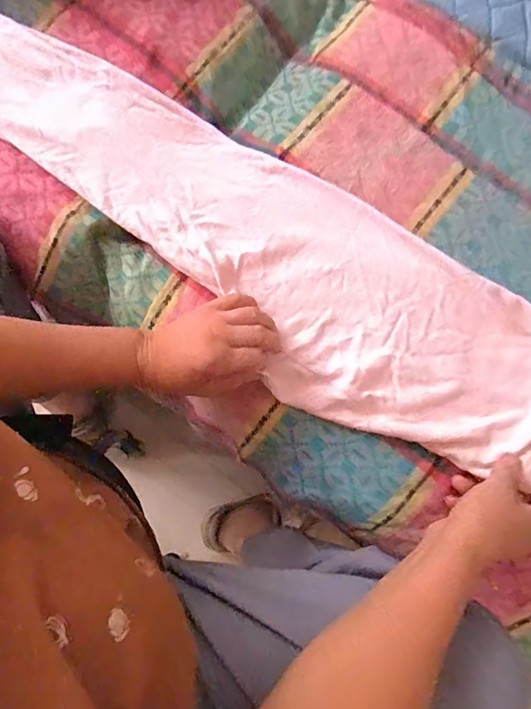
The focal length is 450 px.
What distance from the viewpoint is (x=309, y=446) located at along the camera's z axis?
484 millimetres

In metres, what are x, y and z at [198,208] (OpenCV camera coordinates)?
(-0.076, -0.154, 0.483)

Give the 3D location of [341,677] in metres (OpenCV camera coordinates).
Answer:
(0.053, 0.235, 0.320)

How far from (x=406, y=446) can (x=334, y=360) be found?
11.6 cm

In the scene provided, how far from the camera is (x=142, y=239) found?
478 millimetres

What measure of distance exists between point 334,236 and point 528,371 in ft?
0.79

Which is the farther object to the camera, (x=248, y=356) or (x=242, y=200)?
(x=242, y=200)

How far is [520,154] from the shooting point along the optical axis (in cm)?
55.9

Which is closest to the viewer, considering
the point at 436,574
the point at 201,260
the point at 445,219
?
the point at 436,574

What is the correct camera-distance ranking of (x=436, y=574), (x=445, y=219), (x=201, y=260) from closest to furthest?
(x=436, y=574) → (x=201, y=260) → (x=445, y=219)

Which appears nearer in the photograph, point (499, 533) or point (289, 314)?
point (499, 533)

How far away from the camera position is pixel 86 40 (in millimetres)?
505

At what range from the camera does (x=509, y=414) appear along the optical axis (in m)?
0.48

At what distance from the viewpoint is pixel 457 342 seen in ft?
1.61

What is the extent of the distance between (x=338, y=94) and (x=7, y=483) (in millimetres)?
540

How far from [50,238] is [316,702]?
0.50m

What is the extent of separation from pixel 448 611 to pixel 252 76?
60.2 cm

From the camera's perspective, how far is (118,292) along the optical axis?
50.3cm

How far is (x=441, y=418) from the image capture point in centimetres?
47.4

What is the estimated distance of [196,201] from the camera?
1.589 feet

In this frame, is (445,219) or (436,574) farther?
(445,219)

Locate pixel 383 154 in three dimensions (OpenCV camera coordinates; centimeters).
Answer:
(12.7, -22.2, 53.5)

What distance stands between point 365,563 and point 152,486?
1.762 ft
